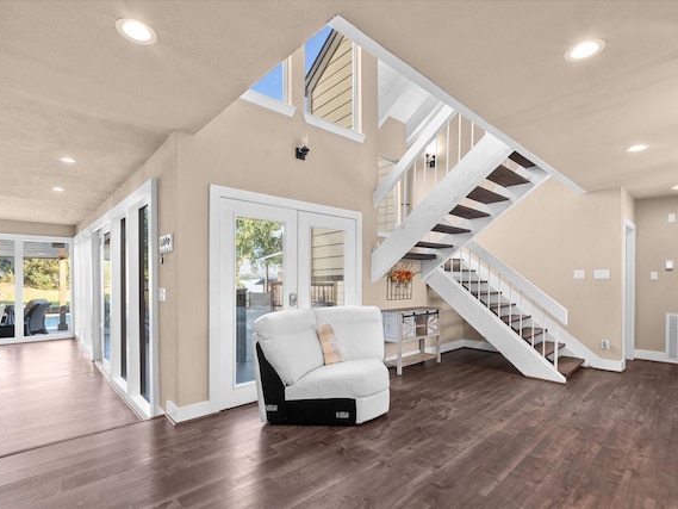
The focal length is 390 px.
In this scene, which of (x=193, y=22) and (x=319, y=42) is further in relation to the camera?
(x=319, y=42)

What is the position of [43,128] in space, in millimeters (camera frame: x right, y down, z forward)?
(-2349, -1004, 3043)

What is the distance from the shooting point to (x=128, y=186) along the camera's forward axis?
4571mm

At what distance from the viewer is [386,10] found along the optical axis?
175 centimetres

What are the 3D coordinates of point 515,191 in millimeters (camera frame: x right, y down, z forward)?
(2043, -731, 4495)

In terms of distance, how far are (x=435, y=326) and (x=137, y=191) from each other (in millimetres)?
4059

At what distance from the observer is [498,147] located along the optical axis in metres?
3.75

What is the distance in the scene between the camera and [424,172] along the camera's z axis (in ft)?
21.7

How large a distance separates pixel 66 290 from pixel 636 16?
9.86m

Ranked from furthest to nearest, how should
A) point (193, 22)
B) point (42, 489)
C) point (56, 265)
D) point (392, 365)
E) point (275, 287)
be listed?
point (56, 265), point (392, 365), point (275, 287), point (42, 489), point (193, 22)

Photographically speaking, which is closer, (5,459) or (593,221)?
(5,459)

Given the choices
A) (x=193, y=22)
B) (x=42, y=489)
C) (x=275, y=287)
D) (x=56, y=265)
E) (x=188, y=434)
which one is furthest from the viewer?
(x=56, y=265)

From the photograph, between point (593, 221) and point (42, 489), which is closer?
point (42, 489)

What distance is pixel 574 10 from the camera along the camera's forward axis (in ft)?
5.77

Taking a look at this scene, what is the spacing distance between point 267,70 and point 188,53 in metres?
0.43

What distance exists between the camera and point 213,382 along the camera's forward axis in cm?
347

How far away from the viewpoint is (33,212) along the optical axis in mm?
6731

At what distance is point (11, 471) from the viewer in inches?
97.7

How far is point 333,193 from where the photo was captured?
459 cm

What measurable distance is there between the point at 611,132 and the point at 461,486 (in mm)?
2996

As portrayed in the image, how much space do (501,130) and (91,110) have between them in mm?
3114

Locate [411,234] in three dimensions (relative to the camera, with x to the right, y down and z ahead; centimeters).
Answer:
(85, -24, 454)

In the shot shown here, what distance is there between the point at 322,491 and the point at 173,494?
2.81ft
